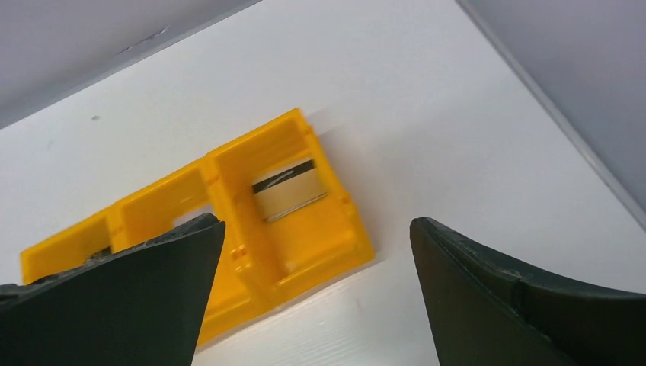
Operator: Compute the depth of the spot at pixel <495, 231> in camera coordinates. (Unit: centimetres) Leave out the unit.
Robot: 36.2
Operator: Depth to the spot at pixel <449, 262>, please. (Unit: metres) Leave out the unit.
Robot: 0.105
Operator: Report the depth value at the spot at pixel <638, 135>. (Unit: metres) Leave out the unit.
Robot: 0.330
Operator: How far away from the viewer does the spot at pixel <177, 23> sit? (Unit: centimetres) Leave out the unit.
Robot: 55.0
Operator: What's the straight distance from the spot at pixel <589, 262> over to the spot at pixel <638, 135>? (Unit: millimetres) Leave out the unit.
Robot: 138
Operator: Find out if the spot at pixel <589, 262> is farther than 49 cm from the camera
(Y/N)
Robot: N.
